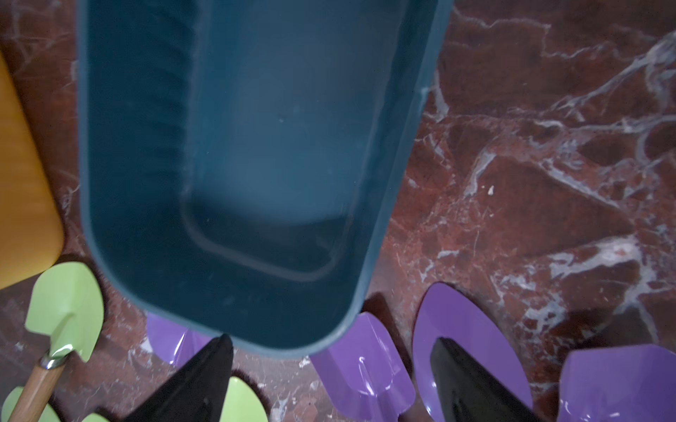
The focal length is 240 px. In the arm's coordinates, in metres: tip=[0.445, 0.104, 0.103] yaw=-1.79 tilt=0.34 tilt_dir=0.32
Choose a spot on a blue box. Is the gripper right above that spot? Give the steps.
Blue box: pixel (256, 146)
Spot straight below the gripper: (341, 307)
Gap right in the picture ≈ -0.073 m
Gap up in the picture ≈ 0.079 m
Picture right, in the arm's axes = (cos(yaw), sin(yaw)) = (cos(-1.79), sin(-1.79)) = (-0.217, -0.976)
Picture up, in the arm's axes = (-sin(yaw), cos(yaw)) = (0.976, -0.217)
Move = gap right * picture right + gap up * picture up = -0.073 * (-0.217, -0.976) + 0.079 * (0.976, -0.217) = (0.093, 0.054) m
Target = tip + move = (0.445, 0.104) + (0.093, 0.054) = (0.538, 0.158) m
Distance to move = sqrt(0.093^2 + 0.054^2) = 0.108 m
Lined up (within 0.02 m)? 0.108 >= 0.02, so no
